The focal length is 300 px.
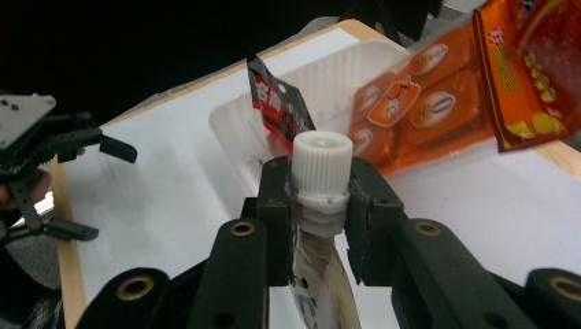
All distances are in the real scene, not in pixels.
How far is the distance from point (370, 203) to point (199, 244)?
0.28m

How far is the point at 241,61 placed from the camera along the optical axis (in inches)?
57.35

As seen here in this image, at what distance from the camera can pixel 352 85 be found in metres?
0.40

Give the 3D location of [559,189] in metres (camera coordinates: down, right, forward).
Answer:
(0.028, 0.291, 0.319)

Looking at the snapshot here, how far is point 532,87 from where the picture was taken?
19.6cm

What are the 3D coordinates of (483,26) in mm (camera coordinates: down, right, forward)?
(-114, 160, 244)

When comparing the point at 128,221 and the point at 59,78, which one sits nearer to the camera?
the point at 128,221

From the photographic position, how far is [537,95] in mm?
191

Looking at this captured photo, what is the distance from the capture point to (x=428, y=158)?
24.2 centimetres

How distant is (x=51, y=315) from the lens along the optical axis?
394 millimetres

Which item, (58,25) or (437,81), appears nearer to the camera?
(437,81)

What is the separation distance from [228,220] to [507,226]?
0.960 ft

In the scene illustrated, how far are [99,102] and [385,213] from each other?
4.691 ft

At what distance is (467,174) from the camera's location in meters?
0.34

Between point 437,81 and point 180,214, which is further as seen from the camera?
point 180,214

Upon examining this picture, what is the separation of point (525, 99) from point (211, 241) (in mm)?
299

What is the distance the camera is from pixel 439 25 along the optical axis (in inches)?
65.42

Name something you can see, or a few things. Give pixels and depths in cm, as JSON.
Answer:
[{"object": "white ribbed screw cap", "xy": [322, 165], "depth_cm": 8.7}]
